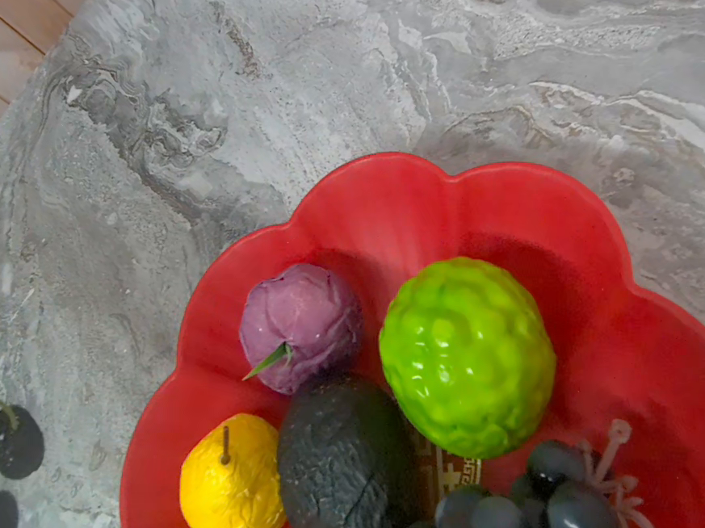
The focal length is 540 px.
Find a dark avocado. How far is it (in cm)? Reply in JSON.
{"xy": [347, 458], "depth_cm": 20.8}
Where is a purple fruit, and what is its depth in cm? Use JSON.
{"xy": [299, 331], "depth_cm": 23.7}
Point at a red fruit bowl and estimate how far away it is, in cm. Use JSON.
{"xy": [391, 216], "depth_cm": 27.1}
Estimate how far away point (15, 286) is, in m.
0.438
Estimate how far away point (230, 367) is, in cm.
27.9
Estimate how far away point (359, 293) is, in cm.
28.8
